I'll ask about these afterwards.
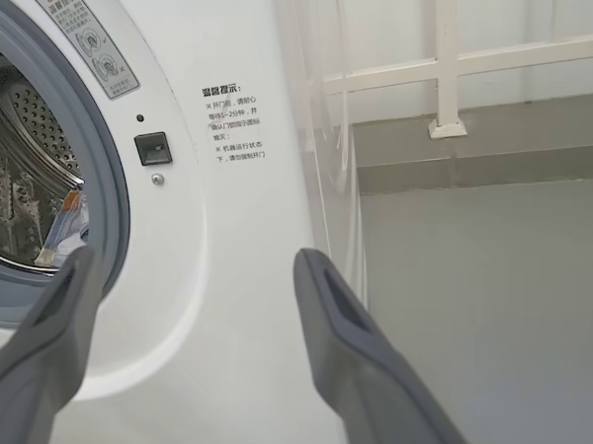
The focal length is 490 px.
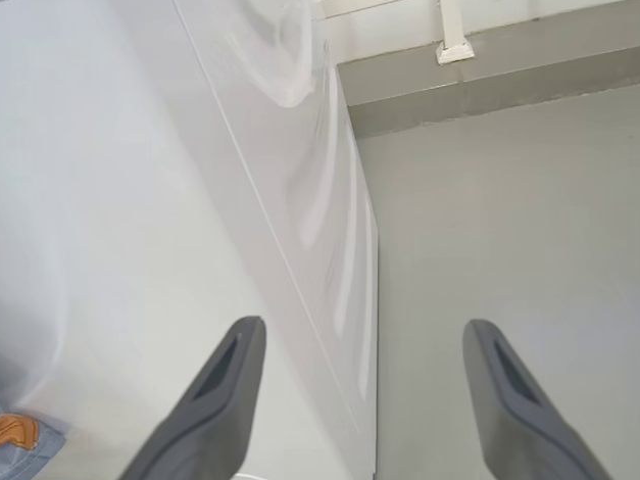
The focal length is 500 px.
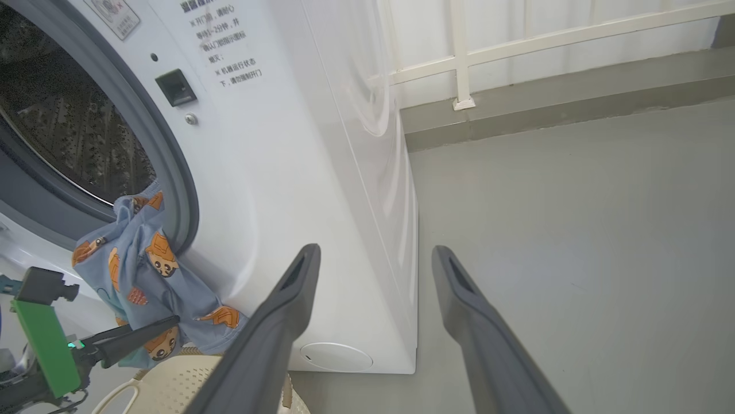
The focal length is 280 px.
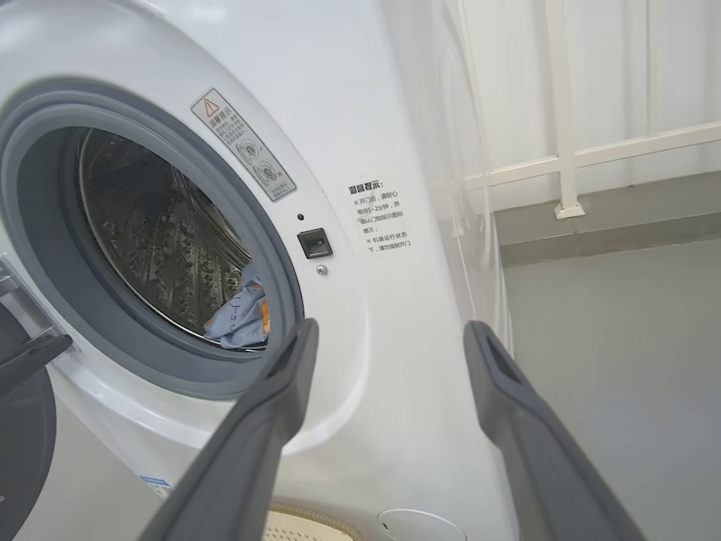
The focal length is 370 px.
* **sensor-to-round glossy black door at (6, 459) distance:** 0.40 meters
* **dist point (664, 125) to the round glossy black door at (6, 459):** 1.19 meters
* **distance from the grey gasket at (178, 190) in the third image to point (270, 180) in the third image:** 0.11 meters
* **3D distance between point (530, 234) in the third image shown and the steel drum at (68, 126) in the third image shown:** 0.82 meters
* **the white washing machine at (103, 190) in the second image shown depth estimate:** 0.20 meters
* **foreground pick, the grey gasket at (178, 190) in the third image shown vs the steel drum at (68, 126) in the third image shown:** the grey gasket
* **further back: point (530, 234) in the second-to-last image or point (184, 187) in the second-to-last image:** point (530, 234) in the second-to-last image
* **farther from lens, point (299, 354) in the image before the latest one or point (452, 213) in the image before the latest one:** point (452, 213) in the image before the latest one
